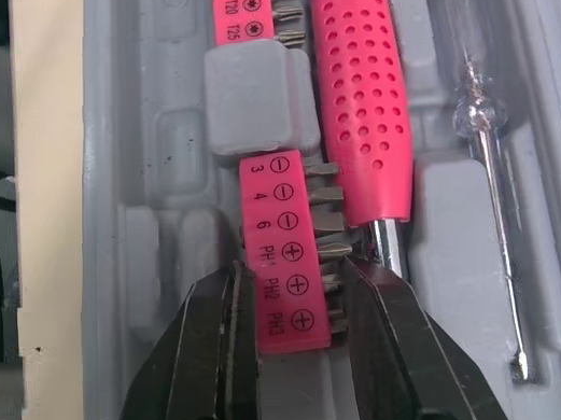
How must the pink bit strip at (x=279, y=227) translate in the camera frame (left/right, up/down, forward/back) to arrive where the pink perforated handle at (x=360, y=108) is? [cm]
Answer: 2.0 to the right, then 2.9 up, then 0.6 forward
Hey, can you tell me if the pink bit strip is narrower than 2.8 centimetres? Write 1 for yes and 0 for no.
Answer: 1
